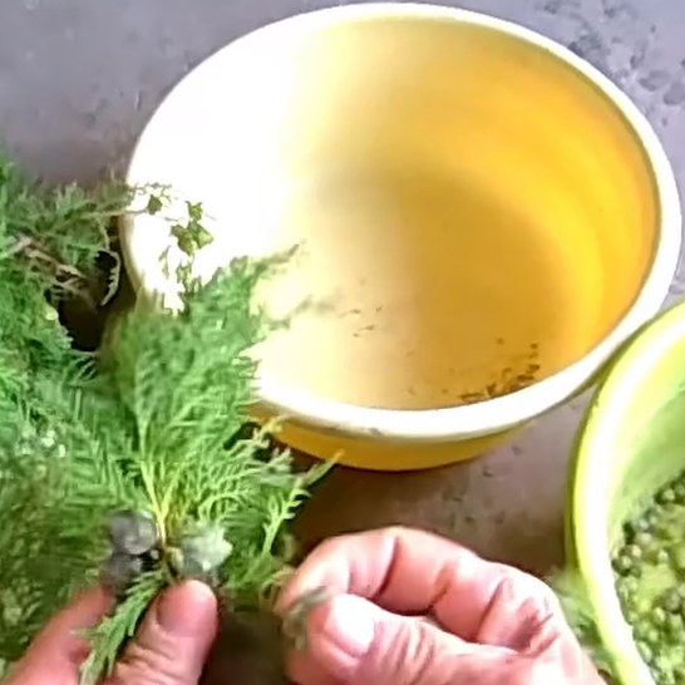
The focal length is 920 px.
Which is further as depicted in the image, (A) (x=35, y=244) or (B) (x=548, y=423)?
(B) (x=548, y=423)

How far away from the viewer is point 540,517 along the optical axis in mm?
786

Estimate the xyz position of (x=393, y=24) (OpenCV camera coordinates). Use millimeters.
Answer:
(47, -294, 878)

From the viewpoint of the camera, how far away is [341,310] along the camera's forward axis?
0.887 m

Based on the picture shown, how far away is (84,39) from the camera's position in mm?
1113

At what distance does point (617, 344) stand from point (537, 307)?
206mm

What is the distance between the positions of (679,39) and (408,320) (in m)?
0.534

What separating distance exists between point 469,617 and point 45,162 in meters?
0.945

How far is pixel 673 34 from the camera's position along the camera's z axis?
112.8 centimetres

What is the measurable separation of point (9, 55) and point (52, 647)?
0.995 meters

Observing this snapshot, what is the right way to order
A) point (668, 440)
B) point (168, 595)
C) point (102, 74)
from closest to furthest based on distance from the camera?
point (168, 595) < point (668, 440) < point (102, 74)

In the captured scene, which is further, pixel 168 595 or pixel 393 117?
pixel 393 117

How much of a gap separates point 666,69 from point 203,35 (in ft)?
1.780

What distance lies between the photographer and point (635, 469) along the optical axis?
0.755 meters

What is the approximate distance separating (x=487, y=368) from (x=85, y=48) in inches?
24.38

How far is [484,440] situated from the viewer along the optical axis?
0.671 meters

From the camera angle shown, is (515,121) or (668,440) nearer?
(668,440)

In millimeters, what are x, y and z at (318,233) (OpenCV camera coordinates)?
(-23, -104, 896)

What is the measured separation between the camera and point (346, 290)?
89.6 cm

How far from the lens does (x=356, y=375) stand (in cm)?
86.7

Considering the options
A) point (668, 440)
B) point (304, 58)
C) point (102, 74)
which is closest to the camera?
point (668, 440)

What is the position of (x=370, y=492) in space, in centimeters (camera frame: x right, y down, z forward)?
(2.6, 13.7, 83.3)

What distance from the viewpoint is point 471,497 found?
0.809m
